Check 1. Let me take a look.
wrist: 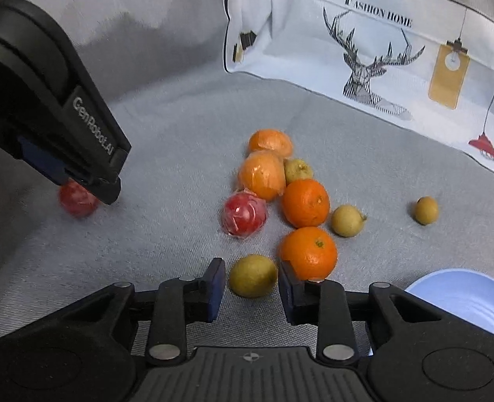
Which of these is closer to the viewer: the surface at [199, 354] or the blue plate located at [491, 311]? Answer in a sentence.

For the surface at [199, 354] versus the blue plate located at [491, 311], closer to the camera is the surface at [199, 354].

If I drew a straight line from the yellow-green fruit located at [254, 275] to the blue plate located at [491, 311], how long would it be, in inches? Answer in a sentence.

The distance of the yellow-green fruit located at [254, 275] from the blue plate located at [491, 311] is about 6.9 inches.

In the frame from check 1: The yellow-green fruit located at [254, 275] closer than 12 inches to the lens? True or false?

True.

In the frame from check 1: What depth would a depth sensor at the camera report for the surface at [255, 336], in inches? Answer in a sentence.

Judging by eye, the surface at [255, 336] is 6.4 inches from the camera.

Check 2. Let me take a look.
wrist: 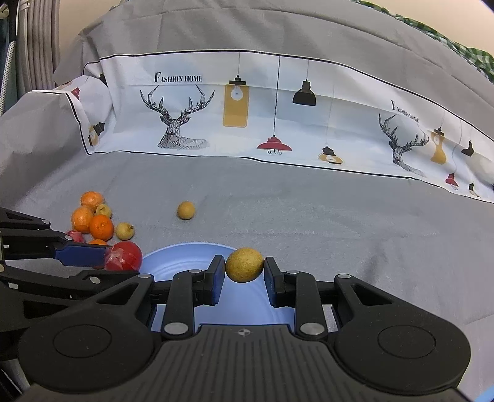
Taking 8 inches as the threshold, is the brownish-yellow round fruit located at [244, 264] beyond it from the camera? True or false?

False.

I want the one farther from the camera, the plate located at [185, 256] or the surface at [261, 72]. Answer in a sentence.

Between the surface at [261, 72] and the plate located at [185, 256], the one that lies farther from the camera is the surface at [261, 72].

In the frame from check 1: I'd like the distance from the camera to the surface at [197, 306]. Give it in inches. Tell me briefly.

The surface at [197, 306] sits 3.7 inches from the camera.

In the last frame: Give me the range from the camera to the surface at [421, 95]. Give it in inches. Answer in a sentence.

The distance between the lens and the surface at [421, 95] is 18.0 inches.

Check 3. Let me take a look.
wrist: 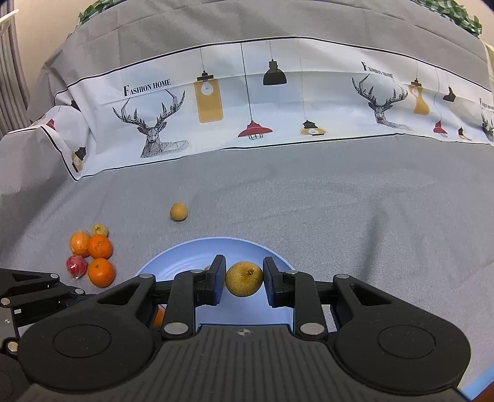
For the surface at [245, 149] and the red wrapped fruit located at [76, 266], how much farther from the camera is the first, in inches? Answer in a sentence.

Behind the red wrapped fruit located at [76, 266], at a greater camera distance, sits the surface at [245, 149], by 8.9 inches.

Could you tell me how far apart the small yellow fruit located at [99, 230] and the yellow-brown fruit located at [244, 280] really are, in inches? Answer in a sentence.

The small yellow fruit located at [99, 230] and the yellow-brown fruit located at [244, 280] are 11.1 inches apart.

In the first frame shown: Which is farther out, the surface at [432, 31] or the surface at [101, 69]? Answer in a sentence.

Of the two, the surface at [432, 31] and the surface at [101, 69], the farther is the surface at [432, 31].

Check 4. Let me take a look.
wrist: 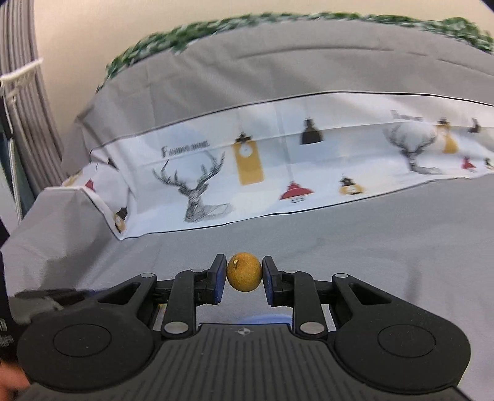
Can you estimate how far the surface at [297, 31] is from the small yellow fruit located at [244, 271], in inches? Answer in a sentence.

The distance from the small yellow fruit located at [244, 271] to the surface at [297, 31] is 23.9 inches.

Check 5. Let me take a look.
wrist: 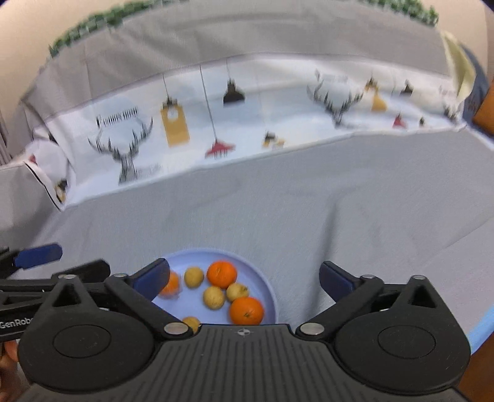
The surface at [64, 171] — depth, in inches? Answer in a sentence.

The range from the camera to the surface at [64, 171] is 20.1 inches.

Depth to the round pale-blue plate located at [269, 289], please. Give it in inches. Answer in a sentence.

Looking through the camera, the round pale-blue plate located at [269, 289] is about 10.1 inches away.

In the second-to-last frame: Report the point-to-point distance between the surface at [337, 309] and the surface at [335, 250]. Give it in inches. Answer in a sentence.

From the surface at [337, 309] to the surface at [335, 250] it is 13.0 inches.

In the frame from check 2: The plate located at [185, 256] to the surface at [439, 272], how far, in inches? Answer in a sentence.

The real-world distance between the plate located at [185, 256] and the surface at [439, 272] is approximately 16.1 inches.

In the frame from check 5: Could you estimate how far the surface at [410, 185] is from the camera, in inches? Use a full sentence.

The distance between the camera and the surface at [410, 185] comes out to 16.1 inches.

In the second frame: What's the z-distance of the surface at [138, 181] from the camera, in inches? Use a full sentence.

The distance between the camera and the surface at [138, 181] comes out to 15.8 inches.

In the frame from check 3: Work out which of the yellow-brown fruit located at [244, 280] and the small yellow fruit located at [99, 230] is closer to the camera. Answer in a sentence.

Comparing how far the yellow-brown fruit located at [244, 280] and the small yellow fruit located at [99, 230] are from the camera, the nearer is the yellow-brown fruit.

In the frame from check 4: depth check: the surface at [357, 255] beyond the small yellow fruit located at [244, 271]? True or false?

True.

